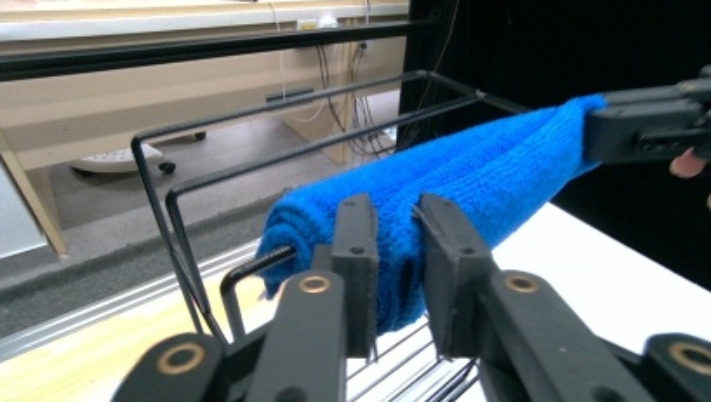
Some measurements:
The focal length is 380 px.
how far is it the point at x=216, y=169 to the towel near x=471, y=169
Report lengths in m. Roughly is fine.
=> approx. 1.75 m
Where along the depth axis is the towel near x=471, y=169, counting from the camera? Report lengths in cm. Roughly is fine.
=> approx. 13 cm
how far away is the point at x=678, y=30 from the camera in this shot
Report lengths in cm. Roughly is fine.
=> approx. 98 cm
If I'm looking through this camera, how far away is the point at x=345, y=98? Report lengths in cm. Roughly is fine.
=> approx. 166 cm
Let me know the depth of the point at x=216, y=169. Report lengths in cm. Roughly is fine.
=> approx. 174 cm
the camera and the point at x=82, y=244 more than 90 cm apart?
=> yes
